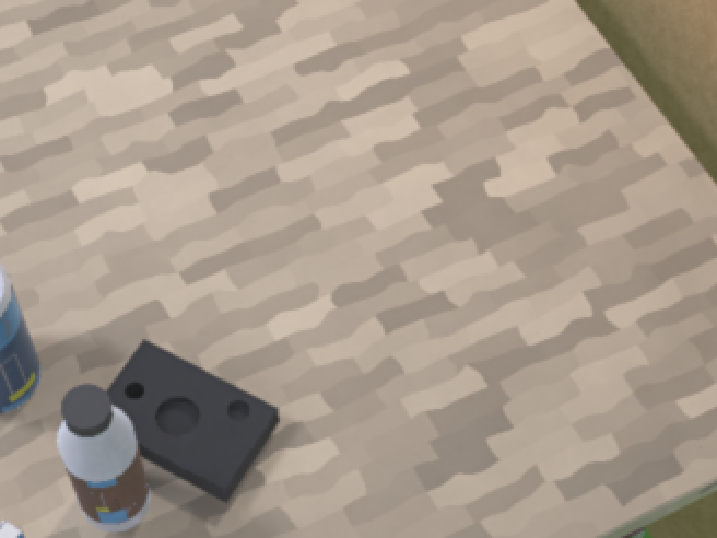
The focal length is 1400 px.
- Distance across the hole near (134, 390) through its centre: 1.4 cm
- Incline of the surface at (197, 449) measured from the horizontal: 0 deg
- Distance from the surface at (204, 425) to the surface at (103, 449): 12.6 cm
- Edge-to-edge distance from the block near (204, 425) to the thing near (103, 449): 1.2 cm
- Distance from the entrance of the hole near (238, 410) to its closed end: 0.7 cm
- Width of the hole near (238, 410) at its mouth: 1.6 cm
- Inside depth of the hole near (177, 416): 0.9 cm
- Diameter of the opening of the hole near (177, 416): 3.1 cm
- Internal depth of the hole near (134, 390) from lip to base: 2.0 cm
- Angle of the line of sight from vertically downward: 32 deg
